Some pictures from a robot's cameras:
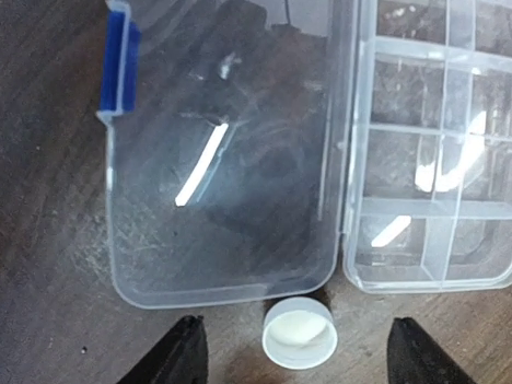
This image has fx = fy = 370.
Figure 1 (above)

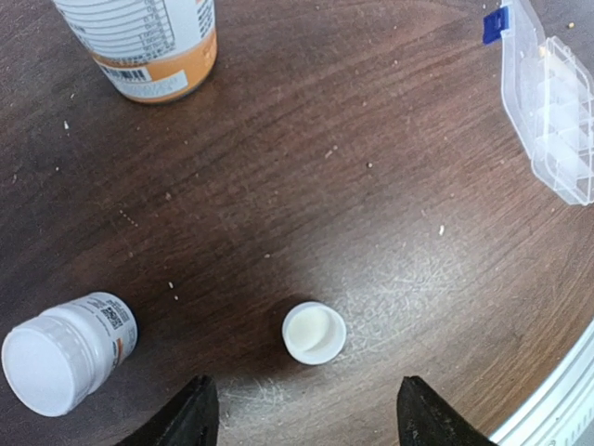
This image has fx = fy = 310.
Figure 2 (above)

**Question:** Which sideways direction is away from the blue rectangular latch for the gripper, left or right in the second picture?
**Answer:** Left

